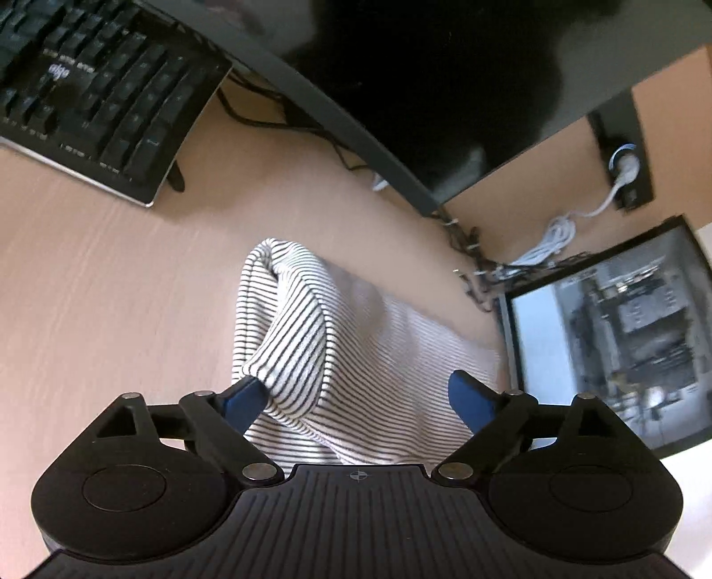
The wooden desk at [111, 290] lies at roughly 0.14 m from the camera.
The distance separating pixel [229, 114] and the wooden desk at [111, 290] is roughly 0.19 m.
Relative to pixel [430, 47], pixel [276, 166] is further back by 0.11 m.
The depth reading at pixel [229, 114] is 0.25 m.
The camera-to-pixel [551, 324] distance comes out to 0.49 m.
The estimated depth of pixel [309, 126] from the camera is 0.33 m.
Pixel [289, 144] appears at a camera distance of 0.30 m.
